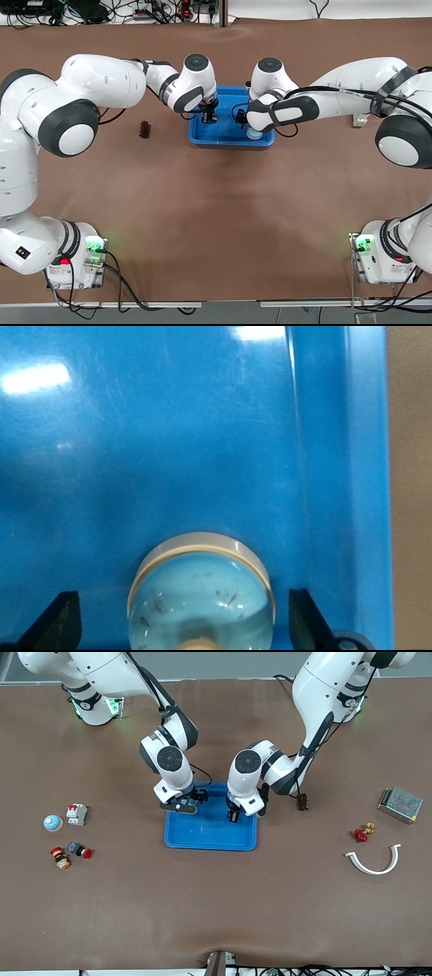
Operator: What lateral offset separates the bell located at (200, 607) from the gripper's fingertips? Reply in plain English.
Robot: About 0.8 cm to the right, I think.
